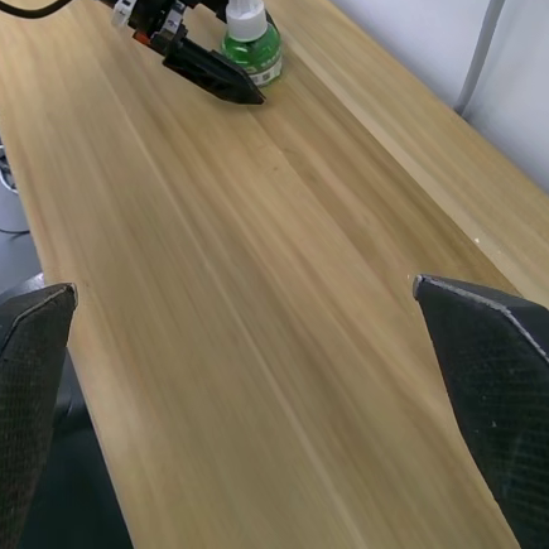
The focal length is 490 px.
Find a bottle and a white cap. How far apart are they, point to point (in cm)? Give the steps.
Bottle: pixel (251, 44), depth ≈ 37.9 cm
White cap: pixel (246, 15), depth ≈ 35.8 cm
Offset across the image ≈ 1.4 cm
Depth offset = 37.9 - 35.8 = 2.1 cm
Total distance = √(offset across the image² + depth offset²) = √(1.4² + 2.1²) = 2.5 cm
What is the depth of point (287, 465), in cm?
26.2
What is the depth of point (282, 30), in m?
0.434
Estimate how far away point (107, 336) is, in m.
0.323
